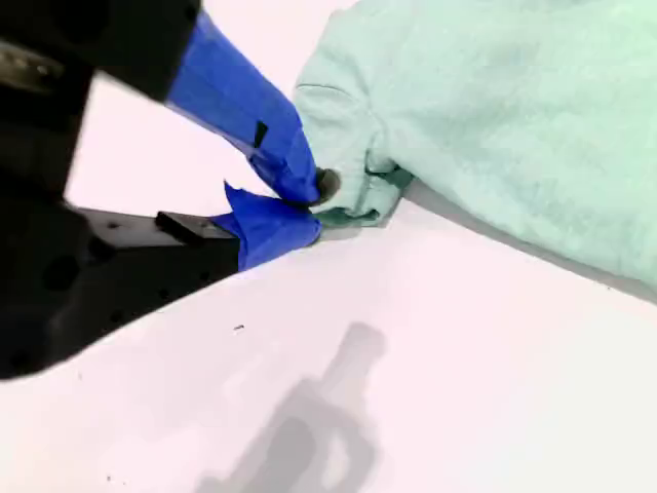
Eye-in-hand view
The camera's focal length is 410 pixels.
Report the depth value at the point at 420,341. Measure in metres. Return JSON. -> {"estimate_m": 0.135}
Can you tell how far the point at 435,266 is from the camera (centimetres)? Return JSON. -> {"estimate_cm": 14.7}
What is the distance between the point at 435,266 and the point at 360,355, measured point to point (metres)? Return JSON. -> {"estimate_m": 0.042}
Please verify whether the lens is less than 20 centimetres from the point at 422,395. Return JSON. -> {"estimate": true}
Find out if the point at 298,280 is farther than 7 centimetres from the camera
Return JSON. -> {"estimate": true}
